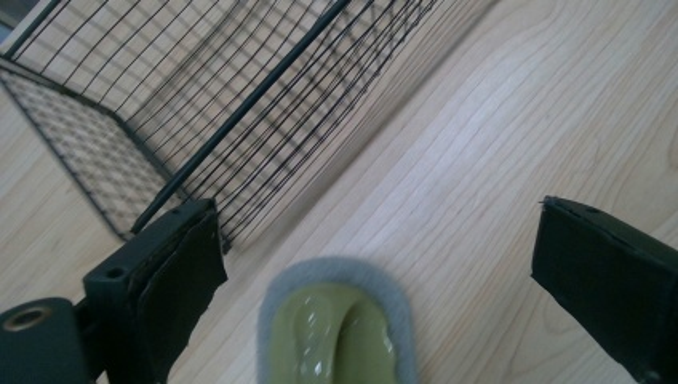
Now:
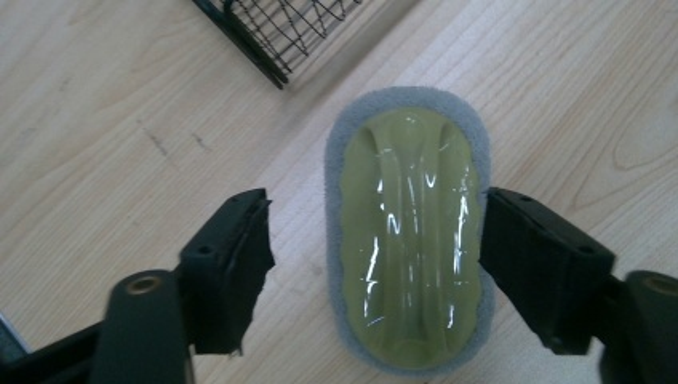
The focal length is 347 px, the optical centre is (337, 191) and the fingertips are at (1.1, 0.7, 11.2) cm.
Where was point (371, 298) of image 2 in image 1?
out of view
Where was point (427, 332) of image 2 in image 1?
out of view
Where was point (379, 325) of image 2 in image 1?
out of view
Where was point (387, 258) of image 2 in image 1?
out of view
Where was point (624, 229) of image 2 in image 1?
out of view
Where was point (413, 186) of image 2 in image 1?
[307, 375]
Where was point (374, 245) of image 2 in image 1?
out of view
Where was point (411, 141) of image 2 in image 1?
[312, 328]
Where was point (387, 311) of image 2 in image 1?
out of view
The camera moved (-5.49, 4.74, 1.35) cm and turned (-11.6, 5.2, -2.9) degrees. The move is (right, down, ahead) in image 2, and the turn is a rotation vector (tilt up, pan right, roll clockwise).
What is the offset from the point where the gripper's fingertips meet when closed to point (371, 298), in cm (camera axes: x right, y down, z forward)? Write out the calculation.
In image 1: out of view, so can't triangulate
Estimated depth ≈ 15.1 cm
Right of the camera = (x − centre x) × depth ÷ focal length = (371 − 337) × 15.1 ÷ 347 = 1.5 cm
Down from the camera = (y − centre y) × depth ÷ focal length = (298 − 191) × 15.1 ÷ 347 = 4.7 cm
From the fingertips = (right, down, depth) − fingertips = (1.5, 4.7, 15.1) − (1.1, 0.7, 11.2) = (0.4, 4.0, 3.9) cm
Would the fingertips close on that exact spot? no
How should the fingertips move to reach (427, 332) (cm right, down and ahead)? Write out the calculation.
In image 1: out of view, so can't triangulate
Estimated depth ≈ 14.7 cm
Right of the camera = (x − centre x) × depth ÷ focal length = (427 − 337) × 14.7 ÷ 347 = 3.8 cm
Down from the camera = (y − centre y) × depth ÷ focal length = (332 − 191) × 14.7 ÷ 347 = 6.0 cm
From the fingertips = (right, down, depth) − fingertips = (3.8, 6.0, 14.7) − (1.1, 0.7, 11.2) = (2.7, 5.3, 3.5) cm
Would the fingertips close on that exact spot? no
